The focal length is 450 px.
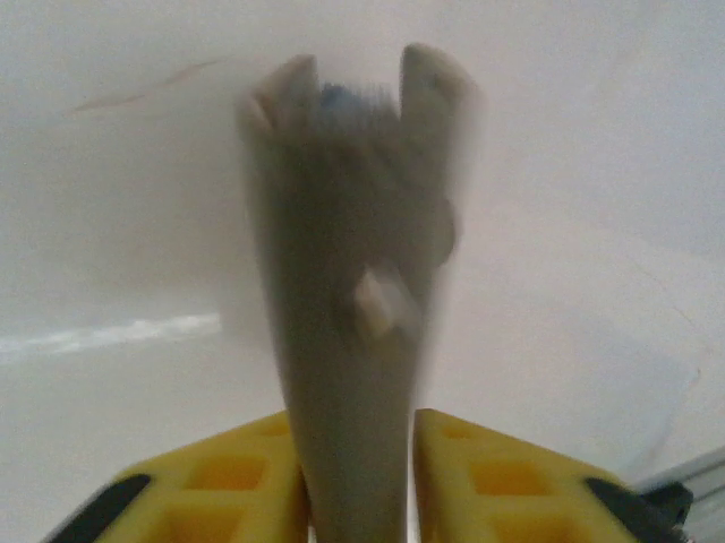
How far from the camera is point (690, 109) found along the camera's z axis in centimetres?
17.8

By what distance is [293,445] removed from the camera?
0.232 ft

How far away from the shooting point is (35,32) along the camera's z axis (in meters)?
0.093

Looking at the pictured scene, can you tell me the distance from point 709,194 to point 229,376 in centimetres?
22.2

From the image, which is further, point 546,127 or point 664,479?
point 664,479

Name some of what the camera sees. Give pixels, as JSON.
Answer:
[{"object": "card holder", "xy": [341, 250]}]

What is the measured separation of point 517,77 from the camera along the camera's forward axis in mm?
142

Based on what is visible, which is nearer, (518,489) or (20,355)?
(518,489)

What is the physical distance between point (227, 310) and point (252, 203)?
33 mm

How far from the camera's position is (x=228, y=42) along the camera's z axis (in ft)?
0.353

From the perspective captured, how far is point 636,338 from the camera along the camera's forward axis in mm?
219

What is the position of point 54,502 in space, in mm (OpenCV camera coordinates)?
(-91, 69, 131)

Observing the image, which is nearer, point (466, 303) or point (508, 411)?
point (466, 303)

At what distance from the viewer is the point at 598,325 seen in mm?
204

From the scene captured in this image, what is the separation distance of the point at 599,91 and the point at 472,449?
143mm

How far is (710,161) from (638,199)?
0.044 metres

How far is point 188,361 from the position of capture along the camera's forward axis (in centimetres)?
13.2

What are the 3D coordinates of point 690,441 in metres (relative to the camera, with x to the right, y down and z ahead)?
(0.212, 0.110, 0.283)
